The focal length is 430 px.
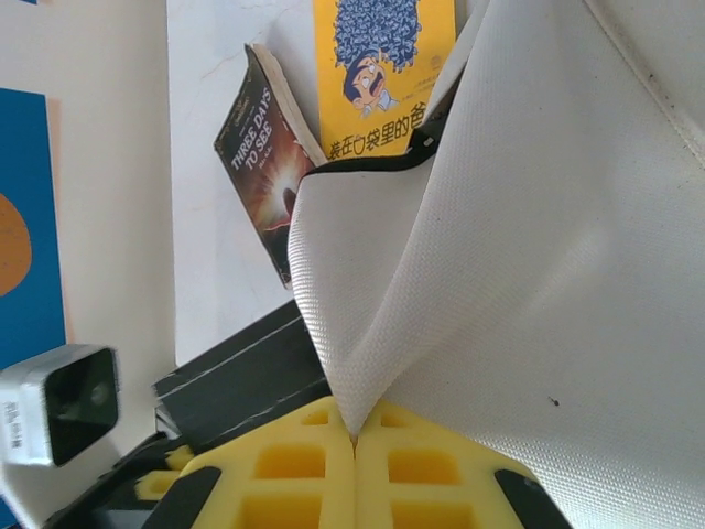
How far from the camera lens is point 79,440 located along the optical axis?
0.624 feet

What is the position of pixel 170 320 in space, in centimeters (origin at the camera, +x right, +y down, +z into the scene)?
(-30.2, 9.3, 72.3)

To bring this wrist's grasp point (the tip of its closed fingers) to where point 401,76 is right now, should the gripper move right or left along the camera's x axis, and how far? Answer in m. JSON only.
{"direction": "right", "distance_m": 0.038}

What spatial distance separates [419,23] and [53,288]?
1.903 ft

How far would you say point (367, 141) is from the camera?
362mm

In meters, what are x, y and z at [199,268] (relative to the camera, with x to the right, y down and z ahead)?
(-0.206, 0.005, 0.593)

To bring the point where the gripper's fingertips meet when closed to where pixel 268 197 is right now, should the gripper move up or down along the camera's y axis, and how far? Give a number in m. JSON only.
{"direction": "up", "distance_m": 0.104}

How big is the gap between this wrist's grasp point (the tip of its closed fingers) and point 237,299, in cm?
46.9

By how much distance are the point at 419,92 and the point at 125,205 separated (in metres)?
0.508

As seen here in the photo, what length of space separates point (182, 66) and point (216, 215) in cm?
20.6

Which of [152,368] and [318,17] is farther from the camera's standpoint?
[152,368]

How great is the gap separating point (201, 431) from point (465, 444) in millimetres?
183

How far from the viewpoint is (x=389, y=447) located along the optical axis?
0.070 metres

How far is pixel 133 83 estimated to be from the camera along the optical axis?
62.8 centimetres

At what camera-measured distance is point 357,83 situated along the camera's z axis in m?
0.363

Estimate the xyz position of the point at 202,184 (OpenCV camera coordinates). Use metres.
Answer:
(-0.194, -0.105, 0.566)

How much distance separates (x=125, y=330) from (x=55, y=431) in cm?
54.8

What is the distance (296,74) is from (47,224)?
41.1cm

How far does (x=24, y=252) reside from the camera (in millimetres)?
566

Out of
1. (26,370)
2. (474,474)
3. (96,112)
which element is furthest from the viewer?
(96,112)

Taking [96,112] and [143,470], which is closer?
[143,470]

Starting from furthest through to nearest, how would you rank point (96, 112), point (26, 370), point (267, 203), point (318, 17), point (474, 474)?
point (96, 112), point (267, 203), point (318, 17), point (26, 370), point (474, 474)

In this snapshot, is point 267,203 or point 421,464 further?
point 267,203

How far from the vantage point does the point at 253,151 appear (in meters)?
0.468

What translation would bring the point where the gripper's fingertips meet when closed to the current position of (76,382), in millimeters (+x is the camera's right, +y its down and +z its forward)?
(-123, 19, 96)

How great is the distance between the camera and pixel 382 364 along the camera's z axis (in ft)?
0.274

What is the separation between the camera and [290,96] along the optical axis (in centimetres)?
41.3
